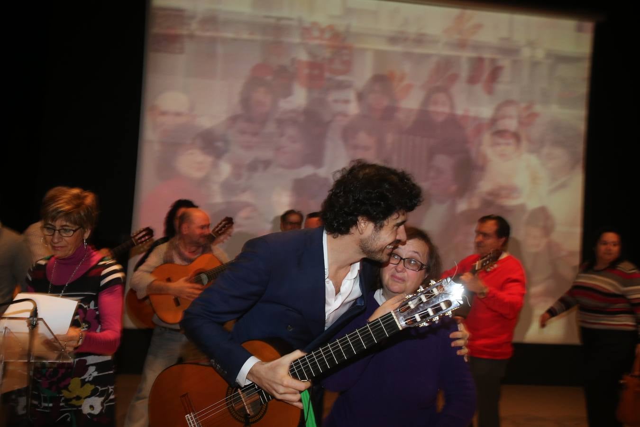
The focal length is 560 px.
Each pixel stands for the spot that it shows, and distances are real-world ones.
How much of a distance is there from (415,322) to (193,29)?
4.92 meters

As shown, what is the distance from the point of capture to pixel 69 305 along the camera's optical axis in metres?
2.20

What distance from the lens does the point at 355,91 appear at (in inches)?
241

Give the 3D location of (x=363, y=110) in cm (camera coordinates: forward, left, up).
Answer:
(614, -48, 113)

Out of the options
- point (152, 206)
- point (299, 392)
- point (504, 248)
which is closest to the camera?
point (299, 392)

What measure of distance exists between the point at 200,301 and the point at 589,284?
3.26 m

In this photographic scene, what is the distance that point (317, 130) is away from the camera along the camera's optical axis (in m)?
6.08

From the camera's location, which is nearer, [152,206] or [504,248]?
[504,248]

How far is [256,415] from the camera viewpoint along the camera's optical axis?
7.52 feet

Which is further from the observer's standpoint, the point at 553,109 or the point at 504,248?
the point at 553,109

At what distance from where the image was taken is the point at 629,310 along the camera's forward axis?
401 centimetres

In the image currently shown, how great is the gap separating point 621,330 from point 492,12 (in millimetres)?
3885

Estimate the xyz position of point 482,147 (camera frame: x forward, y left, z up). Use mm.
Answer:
(6320, -1844, 746)

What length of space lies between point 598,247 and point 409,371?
2717 millimetres

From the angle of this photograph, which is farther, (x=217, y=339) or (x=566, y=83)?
(x=566, y=83)

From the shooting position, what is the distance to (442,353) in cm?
220

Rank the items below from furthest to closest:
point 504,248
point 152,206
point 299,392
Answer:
point 152,206 → point 504,248 → point 299,392

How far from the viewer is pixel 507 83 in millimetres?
6371

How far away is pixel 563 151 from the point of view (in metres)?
6.44

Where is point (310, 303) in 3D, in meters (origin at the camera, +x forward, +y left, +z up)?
(2.18, 0.04, -0.35)

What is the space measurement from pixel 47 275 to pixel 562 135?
576 centimetres

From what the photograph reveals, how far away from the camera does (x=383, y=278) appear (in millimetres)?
2379

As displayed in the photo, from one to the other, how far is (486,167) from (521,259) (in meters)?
1.13
